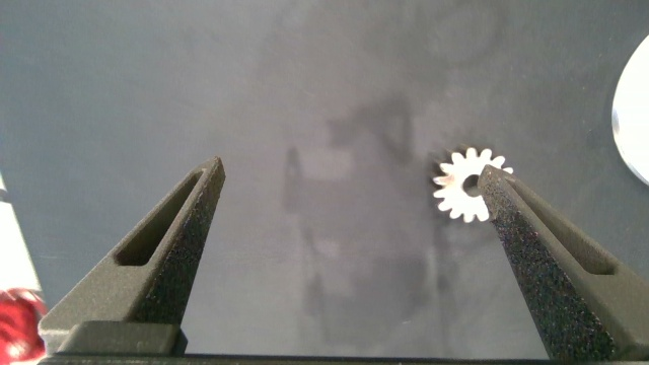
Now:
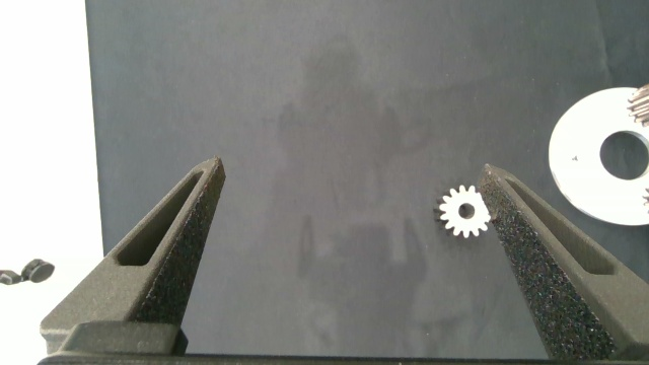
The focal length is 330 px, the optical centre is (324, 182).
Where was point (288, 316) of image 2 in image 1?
[239, 297]
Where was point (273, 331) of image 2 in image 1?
[223, 311]
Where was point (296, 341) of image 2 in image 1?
[251, 322]
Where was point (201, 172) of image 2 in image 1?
on the gripper
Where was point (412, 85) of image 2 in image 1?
out of view
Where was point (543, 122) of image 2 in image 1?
[619, 39]
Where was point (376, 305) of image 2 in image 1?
[346, 289]
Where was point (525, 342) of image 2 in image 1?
[525, 336]
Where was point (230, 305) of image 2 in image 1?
hidden
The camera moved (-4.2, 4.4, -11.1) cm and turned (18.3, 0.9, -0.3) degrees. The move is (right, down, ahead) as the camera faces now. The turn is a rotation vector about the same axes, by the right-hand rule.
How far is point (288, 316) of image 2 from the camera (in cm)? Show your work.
Same point in image 1: (239, 297)
Lens distortion: small
With the camera's turn undone = (239, 297) rotated by (-18.3, -0.9, 0.3) degrees = (216, 436)
Parallax in y = 436 - 316 = 120 px
Pixels from centre = 436 - 182 = 254 px
Depth = (focal length · move down - pixels from centre · move ahead) / parallax = (330 · 4.4 - 254 · (-11.1)) / 120 = (1452 - (-2819.4)) / 120 = 4271.4 / 120 = 35.6 cm
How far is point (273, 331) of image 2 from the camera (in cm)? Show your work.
Same point in image 1: (223, 311)
Lens distortion: small
With the camera's turn undone = (223, 311) rotated by (-18.3, -0.9, 0.3) degrees = (194, 456)
Parallax in y = 456 - 331 = 125 px
Pixels from centre = 456 - 182 = 274 px
Depth = (focal length · move down - pixels from centre · move ahead) / parallax = (330 · 4.4 - 274 · (-11.1)) / 125 = (1452 - (-3041.4)) / 125 = 4493.4 / 125 = 35.9 cm
